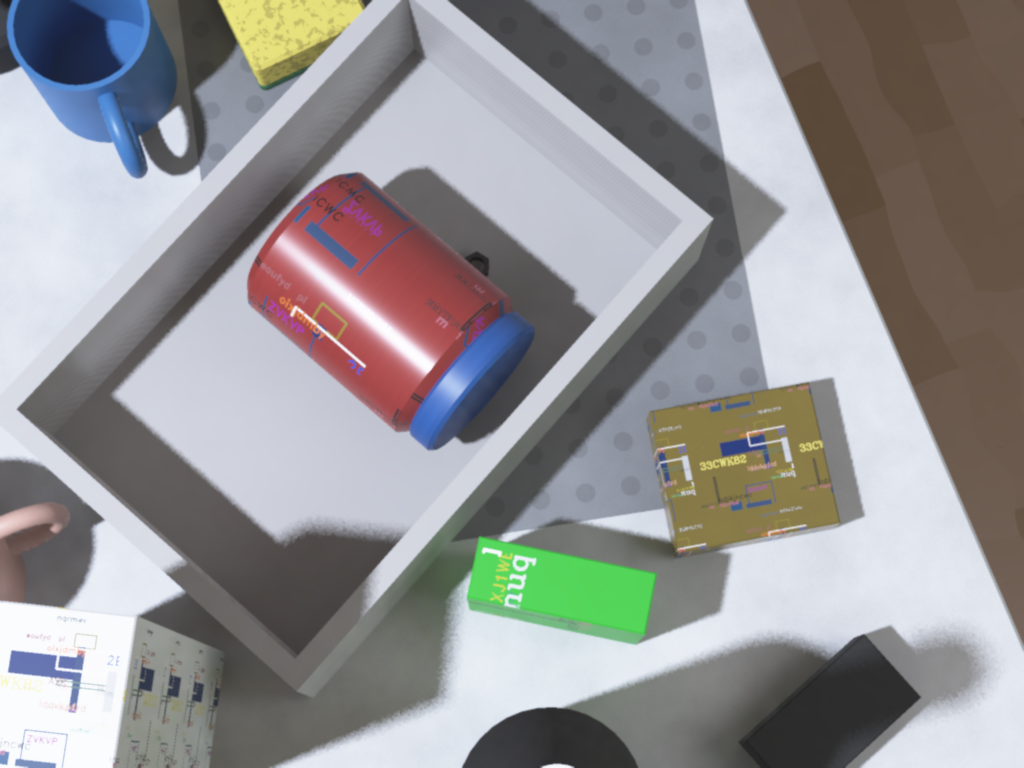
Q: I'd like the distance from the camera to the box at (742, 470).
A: 927 millimeters.
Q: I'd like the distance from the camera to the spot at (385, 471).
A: 950 millimeters.
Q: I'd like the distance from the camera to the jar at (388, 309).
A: 878 millimeters.
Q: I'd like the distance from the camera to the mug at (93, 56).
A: 995 millimeters.
